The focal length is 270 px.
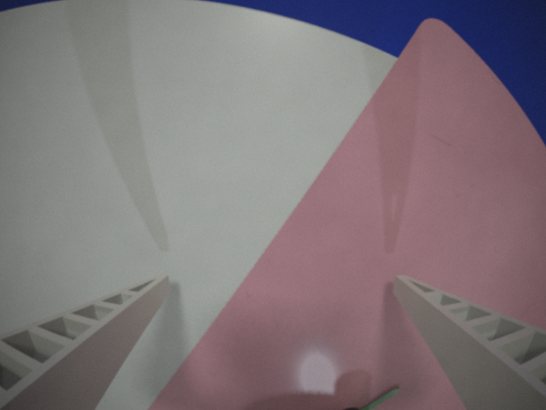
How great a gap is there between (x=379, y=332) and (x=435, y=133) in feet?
0.36

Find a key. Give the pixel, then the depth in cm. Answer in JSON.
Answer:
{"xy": [364, 409], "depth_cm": 14.3}

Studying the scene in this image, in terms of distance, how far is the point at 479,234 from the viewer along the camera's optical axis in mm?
119

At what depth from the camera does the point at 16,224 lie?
12.9cm

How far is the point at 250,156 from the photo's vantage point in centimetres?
11.6

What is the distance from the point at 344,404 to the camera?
0.476 ft

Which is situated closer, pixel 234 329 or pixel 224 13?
pixel 224 13

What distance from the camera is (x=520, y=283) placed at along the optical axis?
0.409 feet

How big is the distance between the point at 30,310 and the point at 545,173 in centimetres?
39.7

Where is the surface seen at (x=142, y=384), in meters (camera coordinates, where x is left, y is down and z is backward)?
(0.097, 0.131, -0.149)

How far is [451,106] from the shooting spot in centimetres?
10.7

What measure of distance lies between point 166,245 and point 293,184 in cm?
6.9

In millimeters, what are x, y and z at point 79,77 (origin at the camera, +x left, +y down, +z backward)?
(108, -70, -109)

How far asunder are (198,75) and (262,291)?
0.11m

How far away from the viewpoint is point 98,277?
0.13 m

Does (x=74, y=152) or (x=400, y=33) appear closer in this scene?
(x=74, y=152)

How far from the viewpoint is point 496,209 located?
0.379 ft
